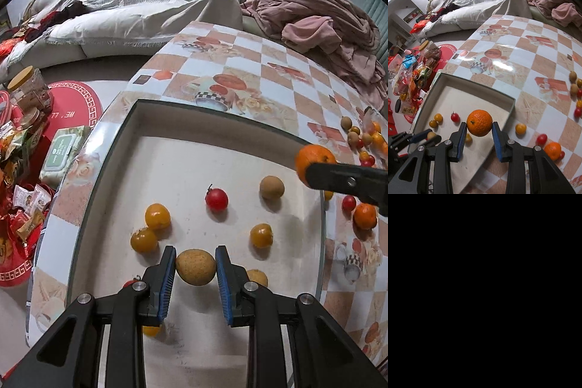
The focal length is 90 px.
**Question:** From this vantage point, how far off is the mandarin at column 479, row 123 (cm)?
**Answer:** 10.4 cm.

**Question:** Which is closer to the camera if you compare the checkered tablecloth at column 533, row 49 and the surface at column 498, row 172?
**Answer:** The surface at column 498, row 172.

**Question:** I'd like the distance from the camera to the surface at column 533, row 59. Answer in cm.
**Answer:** 20.5 cm.

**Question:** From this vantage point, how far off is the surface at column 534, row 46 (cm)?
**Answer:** 21.8 cm.

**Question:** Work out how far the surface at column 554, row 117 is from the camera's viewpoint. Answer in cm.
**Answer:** 15.0 cm.

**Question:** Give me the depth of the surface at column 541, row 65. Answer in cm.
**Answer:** 19.4 cm.

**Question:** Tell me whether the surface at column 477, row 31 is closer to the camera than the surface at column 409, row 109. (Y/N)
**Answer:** Y.

